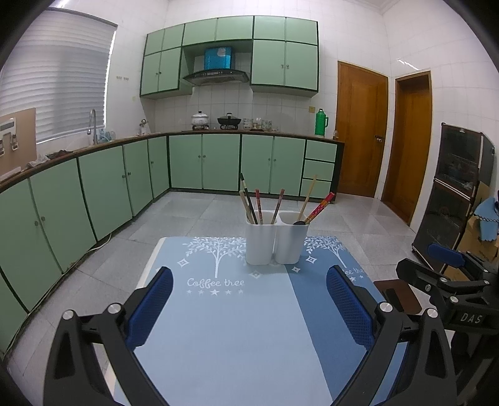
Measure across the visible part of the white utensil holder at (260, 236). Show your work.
Actual span ≈ 6.9 cm
Edge pixels: (245, 237), (274, 237)
Span in the image = 274 - 245 = 29 px
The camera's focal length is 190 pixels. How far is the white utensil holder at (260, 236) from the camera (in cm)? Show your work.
Distance = focal length · actual span / span in the image = 190 · 6.9 / 29 = 45.2 cm
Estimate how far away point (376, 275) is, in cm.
111.5
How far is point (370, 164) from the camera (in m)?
2.503
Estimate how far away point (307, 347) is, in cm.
27.2
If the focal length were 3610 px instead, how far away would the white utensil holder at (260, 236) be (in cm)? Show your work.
Distance = focal length · actual span / span in the image = 3610 · 6.9 / 29 = 858.9 cm
